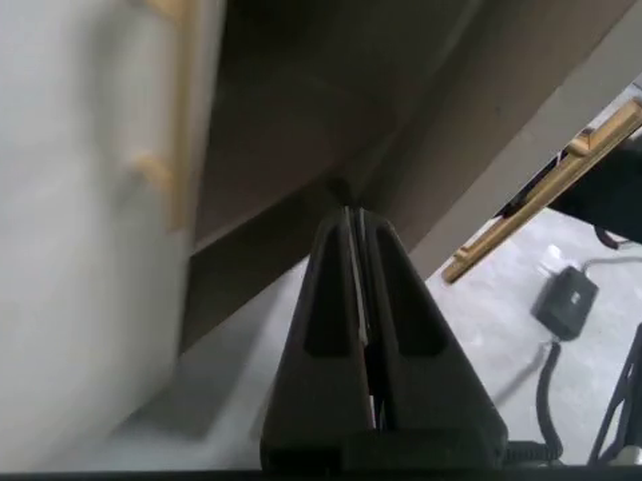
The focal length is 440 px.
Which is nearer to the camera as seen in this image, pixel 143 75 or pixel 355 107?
pixel 143 75

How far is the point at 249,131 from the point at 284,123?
5.2 cm

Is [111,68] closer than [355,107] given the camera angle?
Yes

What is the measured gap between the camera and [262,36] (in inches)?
24.88

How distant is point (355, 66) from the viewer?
610mm

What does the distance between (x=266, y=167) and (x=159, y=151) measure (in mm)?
278

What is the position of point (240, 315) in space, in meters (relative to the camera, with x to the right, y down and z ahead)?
(-0.153, 0.143, 0.817)

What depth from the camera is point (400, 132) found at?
0.615m

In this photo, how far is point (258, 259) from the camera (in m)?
0.731

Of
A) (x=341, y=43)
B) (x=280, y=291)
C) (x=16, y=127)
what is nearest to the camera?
(x=16, y=127)

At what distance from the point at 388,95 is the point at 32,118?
20.03 inches

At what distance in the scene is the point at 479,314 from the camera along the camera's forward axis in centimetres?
97.8

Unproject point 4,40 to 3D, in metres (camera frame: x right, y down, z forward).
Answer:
(-0.095, -0.060, 0.130)

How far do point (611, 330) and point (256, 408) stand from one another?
0.957 meters

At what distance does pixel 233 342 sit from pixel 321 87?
467mm

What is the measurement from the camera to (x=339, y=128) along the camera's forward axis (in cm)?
57.6

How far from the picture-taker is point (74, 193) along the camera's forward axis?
0.198 metres

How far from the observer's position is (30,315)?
9.51 inches

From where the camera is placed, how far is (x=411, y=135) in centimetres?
59.1

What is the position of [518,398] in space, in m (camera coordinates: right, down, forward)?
(0.421, 0.339, 0.911)

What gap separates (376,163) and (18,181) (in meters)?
0.546

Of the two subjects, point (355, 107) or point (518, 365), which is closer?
point (355, 107)

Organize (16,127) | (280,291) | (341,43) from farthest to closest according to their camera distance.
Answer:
(280,291) > (341,43) > (16,127)
